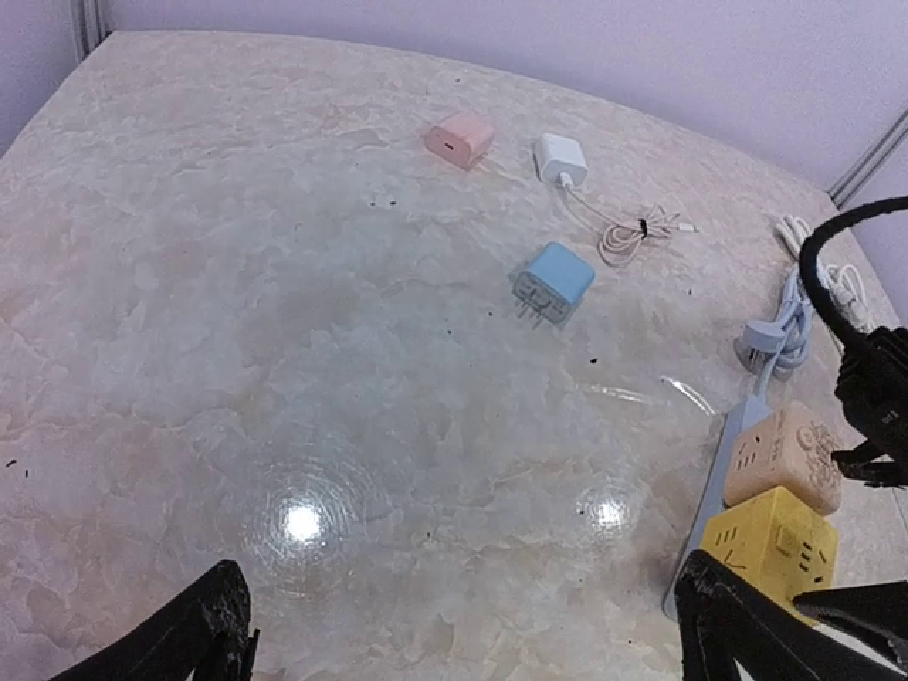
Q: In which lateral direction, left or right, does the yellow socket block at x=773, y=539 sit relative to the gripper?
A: right
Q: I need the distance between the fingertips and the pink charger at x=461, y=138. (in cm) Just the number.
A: 36.4
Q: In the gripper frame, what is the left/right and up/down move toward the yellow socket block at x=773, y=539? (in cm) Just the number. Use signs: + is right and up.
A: (15.1, -8.3)
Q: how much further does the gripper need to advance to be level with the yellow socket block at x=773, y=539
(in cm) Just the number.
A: 6.9
